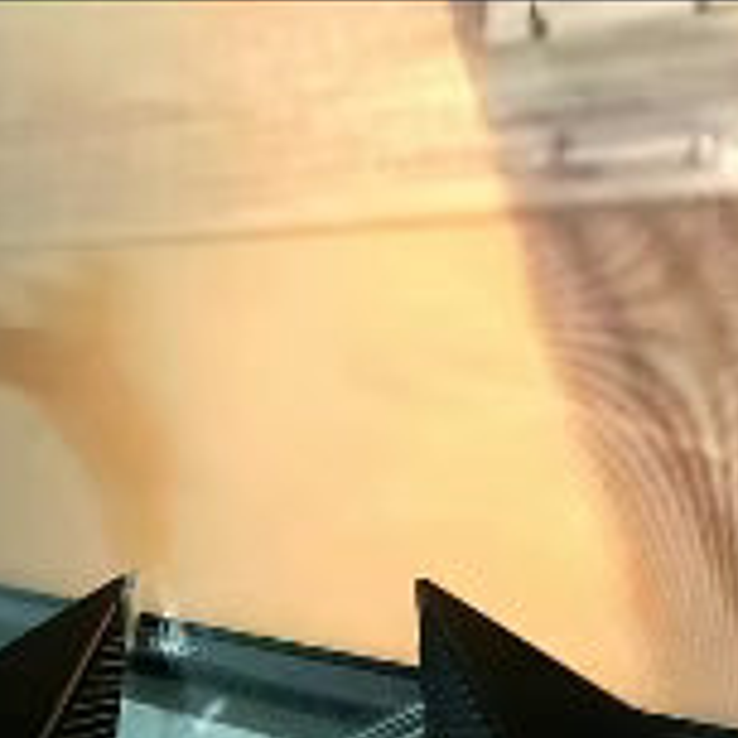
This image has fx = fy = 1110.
From the camera's point of view, which is nearer: the spot at [639, 132] or the spot at [108, 692]? The spot at [108, 692]
Need to know if the spot at [629, 431] is further from the camera than the spot at [325, 205]. No
I need the actual distance from the spot at [325, 205] to the spot at [171, 721], not the on-screen one. 8.3 inches
Tell me the distance from the camera to the spot at [600, 518]. 13.9 inches
Say the depth of the spot at [171, 721]. 16.9 inches
From the camera, how far is the spot at [108, 682]? 6.8 inches
